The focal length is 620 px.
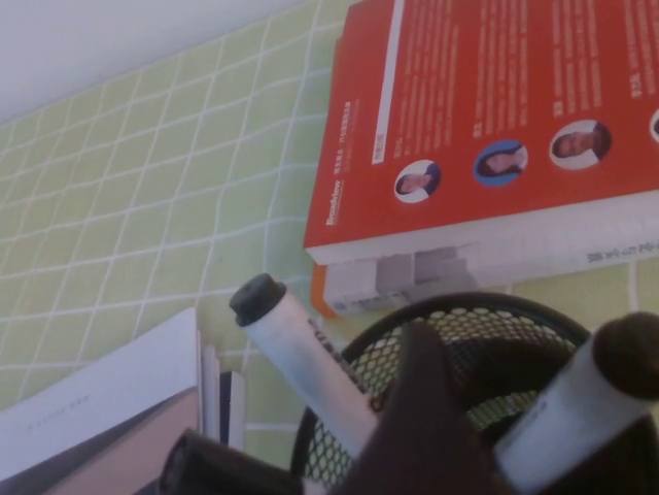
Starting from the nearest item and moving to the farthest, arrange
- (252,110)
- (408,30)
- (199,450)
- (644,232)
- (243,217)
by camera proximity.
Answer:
(199,450) < (644,232) < (408,30) < (243,217) < (252,110)

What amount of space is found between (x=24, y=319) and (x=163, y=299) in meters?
0.153

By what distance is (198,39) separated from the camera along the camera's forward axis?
582 mm

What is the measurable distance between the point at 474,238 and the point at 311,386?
5.62 inches

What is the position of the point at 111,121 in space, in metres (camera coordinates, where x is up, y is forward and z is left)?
(0.124, 0.582, 0.195)

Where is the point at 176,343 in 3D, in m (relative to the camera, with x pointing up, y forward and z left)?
(-0.047, 0.330, 0.076)

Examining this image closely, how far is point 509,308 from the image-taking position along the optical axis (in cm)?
17.0

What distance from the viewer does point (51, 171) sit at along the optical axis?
596 mm

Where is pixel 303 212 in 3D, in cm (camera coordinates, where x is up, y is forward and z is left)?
(2.5, 37.3, 1.1)

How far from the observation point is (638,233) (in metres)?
0.243

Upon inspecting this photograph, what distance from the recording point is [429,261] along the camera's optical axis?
0.286 metres

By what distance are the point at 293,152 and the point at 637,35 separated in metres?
0.210

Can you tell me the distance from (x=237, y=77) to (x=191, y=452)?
0.403m

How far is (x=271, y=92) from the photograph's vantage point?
0.459 meters

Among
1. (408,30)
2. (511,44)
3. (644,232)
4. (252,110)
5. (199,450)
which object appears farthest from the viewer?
(252,110)

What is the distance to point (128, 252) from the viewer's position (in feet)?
1.493

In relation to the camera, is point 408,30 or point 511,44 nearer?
point 511,44

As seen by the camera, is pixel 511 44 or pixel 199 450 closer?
pixel 199 450

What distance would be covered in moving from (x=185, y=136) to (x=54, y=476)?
269 mm

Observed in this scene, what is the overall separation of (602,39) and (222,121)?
0.283 metres

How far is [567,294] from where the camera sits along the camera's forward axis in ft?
0.853

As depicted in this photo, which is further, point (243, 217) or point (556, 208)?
point (243, 217)

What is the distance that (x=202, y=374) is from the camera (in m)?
0.315
